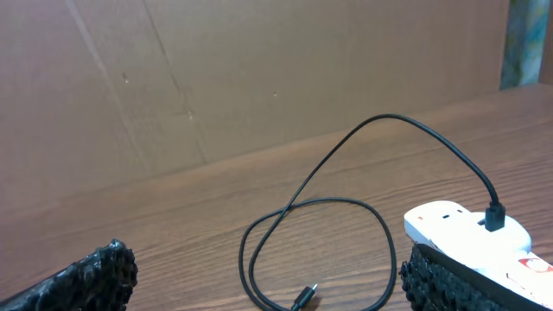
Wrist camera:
Quick one: depth of the black plug located at (494, 223)?
=> 230 millimeters
How far apart sideways are the gripper tips and the black plug located at (494, 223), and in what direction?
=> Right 182 millimeters
